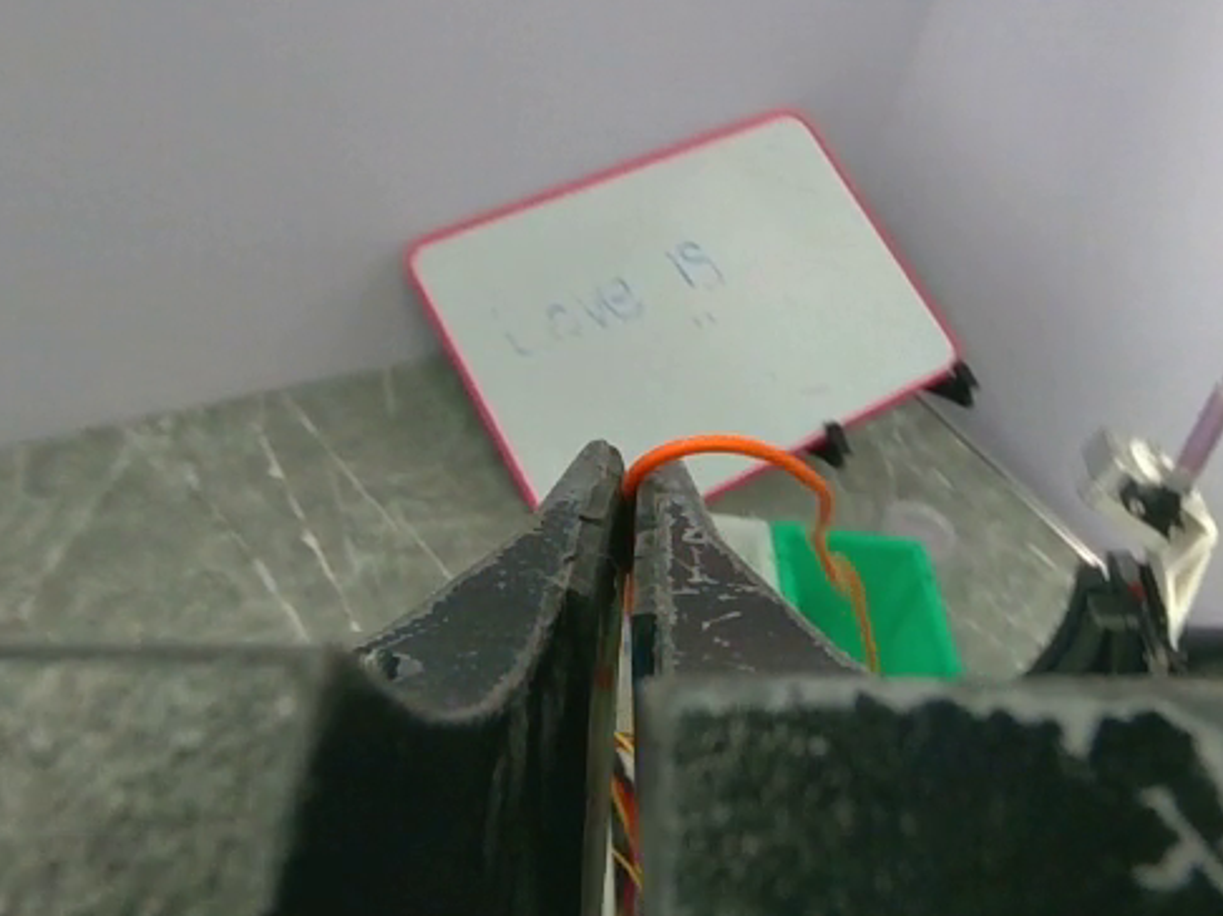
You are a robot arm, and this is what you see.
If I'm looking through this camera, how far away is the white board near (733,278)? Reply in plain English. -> 96.5 cm.
